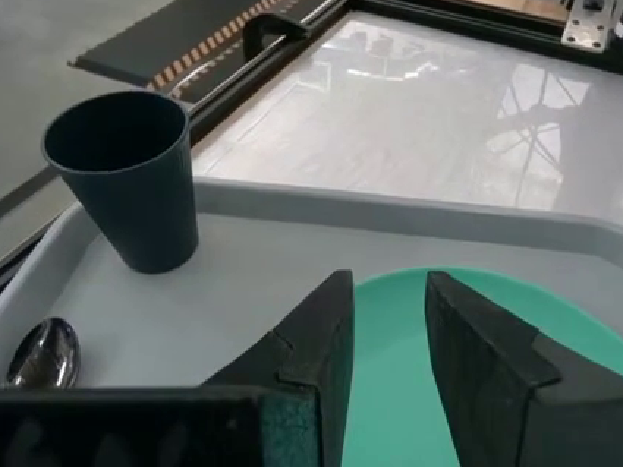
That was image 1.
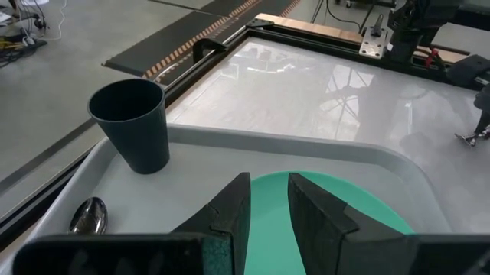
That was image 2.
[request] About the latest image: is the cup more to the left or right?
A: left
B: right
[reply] A
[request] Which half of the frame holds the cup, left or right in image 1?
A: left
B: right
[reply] A
